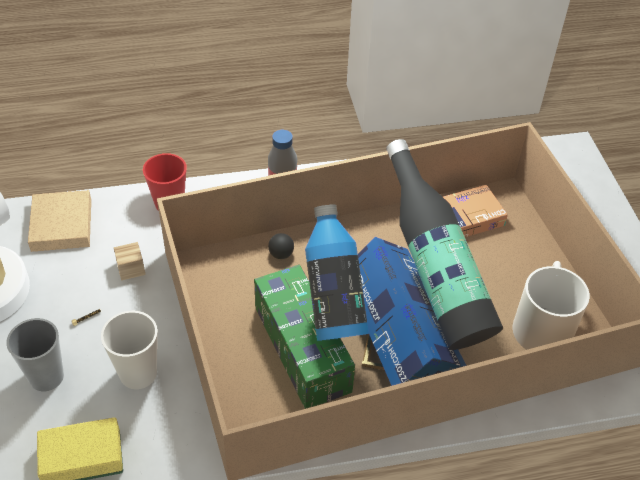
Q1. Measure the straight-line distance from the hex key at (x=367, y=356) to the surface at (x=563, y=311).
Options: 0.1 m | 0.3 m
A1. 0.3 m

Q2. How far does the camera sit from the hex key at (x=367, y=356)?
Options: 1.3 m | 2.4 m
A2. 1.3 m

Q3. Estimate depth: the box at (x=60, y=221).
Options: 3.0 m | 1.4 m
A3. 1.4 m

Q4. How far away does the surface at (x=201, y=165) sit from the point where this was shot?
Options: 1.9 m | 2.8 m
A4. 2.8 m

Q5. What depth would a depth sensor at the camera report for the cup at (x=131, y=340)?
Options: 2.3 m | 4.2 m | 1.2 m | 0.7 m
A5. 1.2 m

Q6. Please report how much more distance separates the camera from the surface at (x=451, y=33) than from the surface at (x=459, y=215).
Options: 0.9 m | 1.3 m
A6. 1.3 m

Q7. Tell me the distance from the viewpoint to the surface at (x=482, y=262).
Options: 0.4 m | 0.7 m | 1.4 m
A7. 1.4 m

